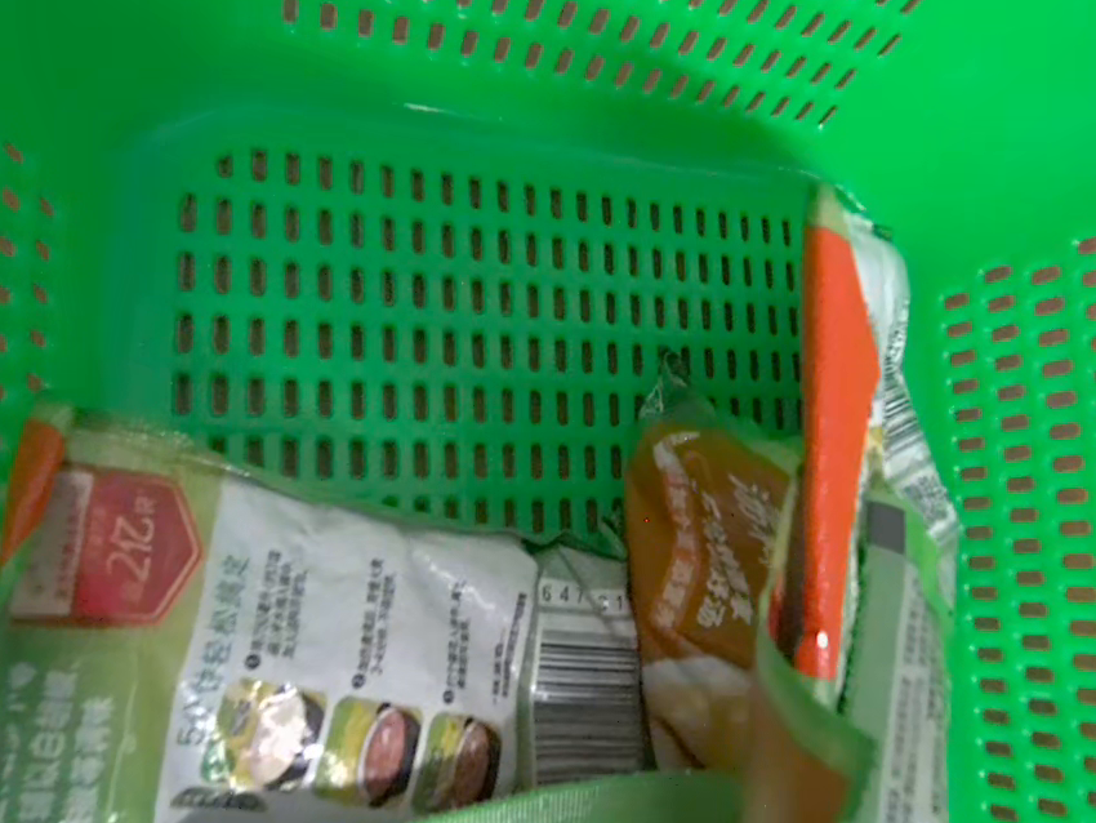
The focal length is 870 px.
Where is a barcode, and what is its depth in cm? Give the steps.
Location: (587, 670)
Edge pixels: (531, 698), (640, 698)
Span in pixels = 640 - 531 = 109 px
Physical span ≈ 2.2 cm
Depth = focal length × physical span / span in pixels = 870 × 2.2 / 109 = 17.6 cm
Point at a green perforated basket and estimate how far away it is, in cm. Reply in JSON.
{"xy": [252, 30], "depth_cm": 16.4}
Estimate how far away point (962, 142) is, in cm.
20.4
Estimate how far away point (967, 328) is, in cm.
22.3
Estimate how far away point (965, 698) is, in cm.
21.8
